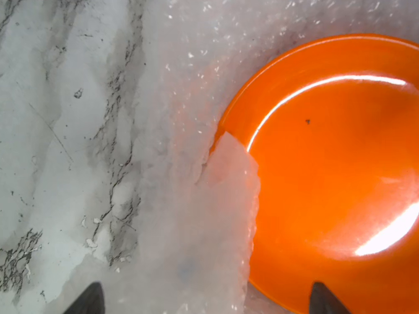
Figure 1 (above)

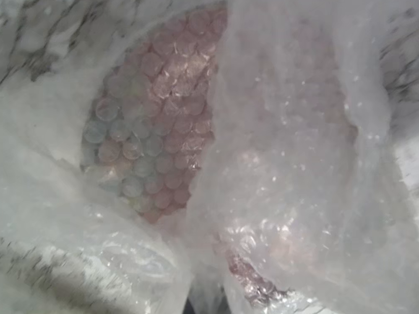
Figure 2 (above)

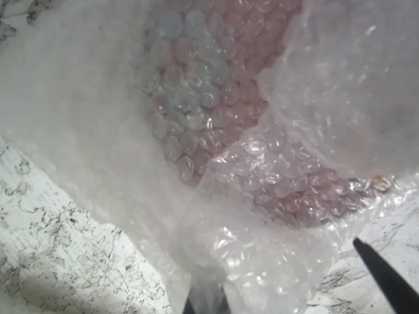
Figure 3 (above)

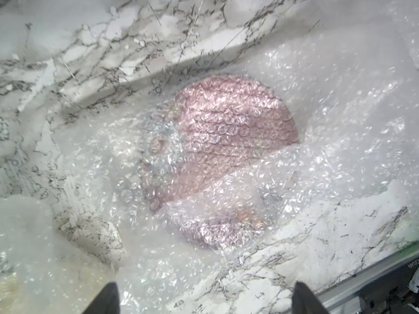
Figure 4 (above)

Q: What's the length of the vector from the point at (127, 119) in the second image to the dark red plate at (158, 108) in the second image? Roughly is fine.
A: 18 millimetres
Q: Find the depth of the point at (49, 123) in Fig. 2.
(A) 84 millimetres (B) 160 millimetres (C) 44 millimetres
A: B
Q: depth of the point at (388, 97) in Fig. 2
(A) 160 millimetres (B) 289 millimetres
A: A
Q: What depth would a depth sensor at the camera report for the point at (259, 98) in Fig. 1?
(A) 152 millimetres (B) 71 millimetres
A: A
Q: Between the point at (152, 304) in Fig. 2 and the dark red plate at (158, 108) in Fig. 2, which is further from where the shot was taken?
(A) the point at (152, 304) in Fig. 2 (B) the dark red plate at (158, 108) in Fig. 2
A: A
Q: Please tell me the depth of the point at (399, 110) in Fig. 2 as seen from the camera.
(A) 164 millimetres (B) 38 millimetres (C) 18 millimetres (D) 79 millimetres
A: A
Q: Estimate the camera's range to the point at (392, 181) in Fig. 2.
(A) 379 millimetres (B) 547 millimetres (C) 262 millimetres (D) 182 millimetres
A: D
